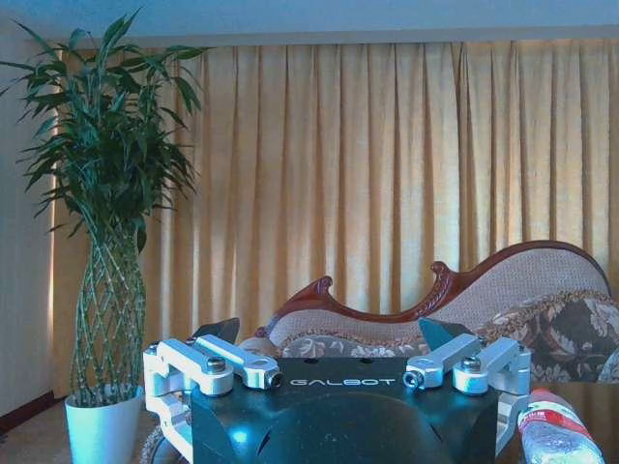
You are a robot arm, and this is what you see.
Tell me how far into the scene point x=172, y=212 sits, measured from the camera. Measure in cm.
~247cm

How much deeper does point x=320, y=34 sit in the image than point x=96, y=172? Measure in cm.
~63cm

How far is point x=548, y=449 from me, looking through this camera? Measure in cm.
~38cm

